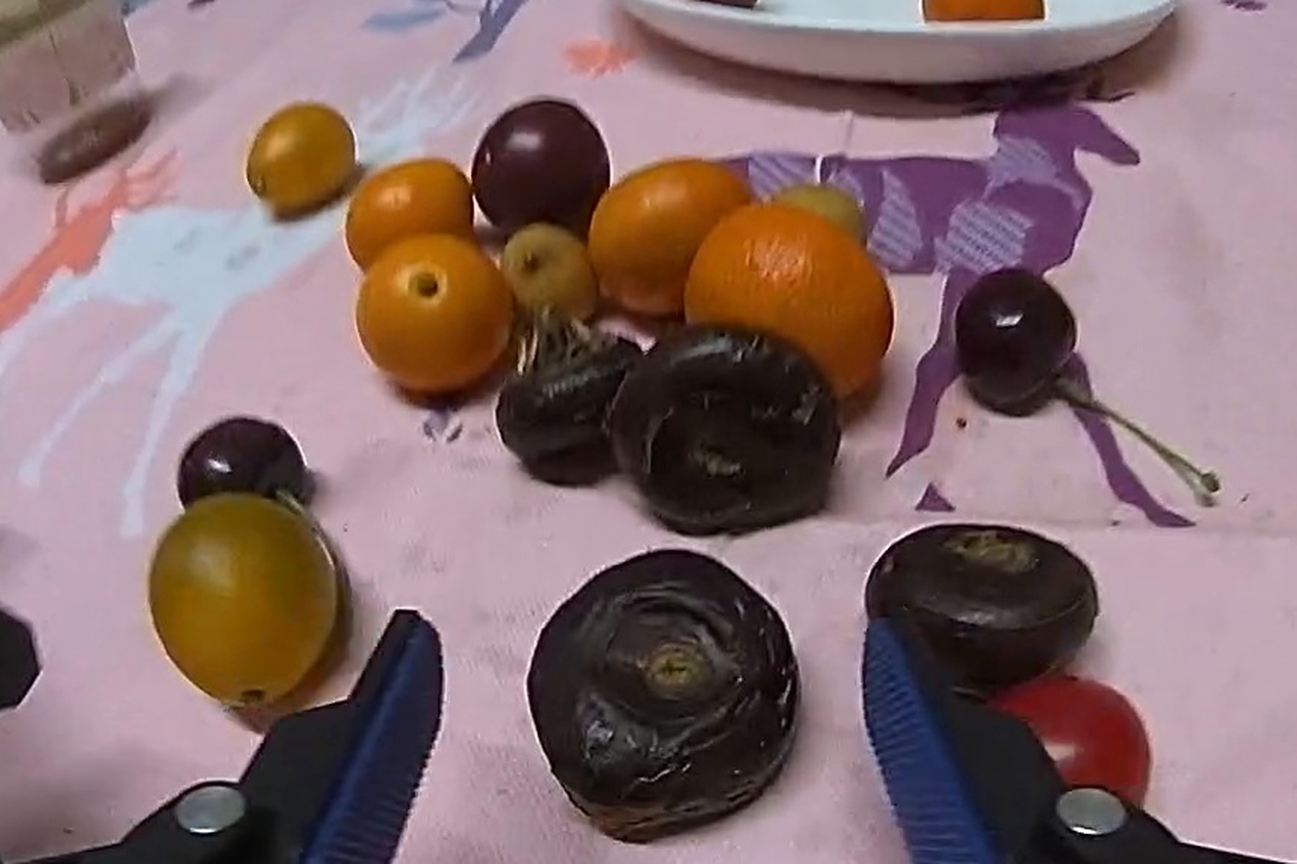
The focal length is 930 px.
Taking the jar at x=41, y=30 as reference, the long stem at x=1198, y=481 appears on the right side in the photo.
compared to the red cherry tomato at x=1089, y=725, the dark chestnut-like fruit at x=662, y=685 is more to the left in this shot.
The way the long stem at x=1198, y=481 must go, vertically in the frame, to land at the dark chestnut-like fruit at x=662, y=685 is down.
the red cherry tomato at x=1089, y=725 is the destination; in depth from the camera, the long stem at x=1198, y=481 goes closer
